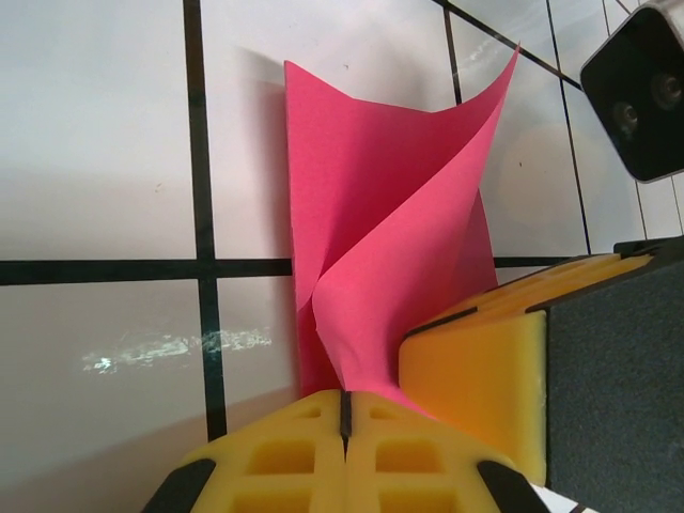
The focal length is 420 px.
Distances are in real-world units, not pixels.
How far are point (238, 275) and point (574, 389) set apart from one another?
0.234 ft

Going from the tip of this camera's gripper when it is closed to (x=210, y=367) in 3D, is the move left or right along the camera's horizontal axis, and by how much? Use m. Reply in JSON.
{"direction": "left", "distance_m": 0.027}

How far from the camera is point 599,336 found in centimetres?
8.1

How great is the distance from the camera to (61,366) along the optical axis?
0.068m

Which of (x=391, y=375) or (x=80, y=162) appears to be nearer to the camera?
(x=80, y=162)

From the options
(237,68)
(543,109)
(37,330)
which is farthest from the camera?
(543,109)

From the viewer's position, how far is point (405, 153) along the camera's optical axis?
12.4 centimetres

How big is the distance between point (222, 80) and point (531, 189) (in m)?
0.141

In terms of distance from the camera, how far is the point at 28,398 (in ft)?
0.213

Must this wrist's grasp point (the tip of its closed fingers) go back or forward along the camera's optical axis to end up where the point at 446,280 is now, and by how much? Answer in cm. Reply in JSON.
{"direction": "forward", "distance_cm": 3.4}

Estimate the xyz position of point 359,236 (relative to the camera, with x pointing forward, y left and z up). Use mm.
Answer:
(109, -5, 6)

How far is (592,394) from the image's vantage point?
0.081m

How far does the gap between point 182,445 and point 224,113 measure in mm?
69

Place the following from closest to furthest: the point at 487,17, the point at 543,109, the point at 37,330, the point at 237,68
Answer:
the point at 37,330 → the point at 237,68 → the point at 487,17 → the point at 543,109

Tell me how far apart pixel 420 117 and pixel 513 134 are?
6.8 centimetres

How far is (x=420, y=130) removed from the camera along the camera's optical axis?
0.130 m

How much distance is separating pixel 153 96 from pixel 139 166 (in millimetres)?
15

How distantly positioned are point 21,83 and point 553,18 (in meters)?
0.256

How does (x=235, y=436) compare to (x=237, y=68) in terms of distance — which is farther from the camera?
(x=237, y=68)

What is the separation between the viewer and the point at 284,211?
100mm

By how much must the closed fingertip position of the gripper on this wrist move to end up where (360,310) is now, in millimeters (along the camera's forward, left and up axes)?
(11, -4, 21)

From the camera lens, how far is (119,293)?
0.075 m

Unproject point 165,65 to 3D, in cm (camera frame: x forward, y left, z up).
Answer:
(8.7, 3.6, 4.0)

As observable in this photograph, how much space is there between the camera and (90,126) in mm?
76

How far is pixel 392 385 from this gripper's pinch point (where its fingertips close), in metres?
0.020

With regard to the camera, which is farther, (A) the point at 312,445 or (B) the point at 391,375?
(B) the point at 391,375

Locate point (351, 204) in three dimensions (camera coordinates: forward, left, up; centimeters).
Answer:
(11.0, -0.3, 1.4)
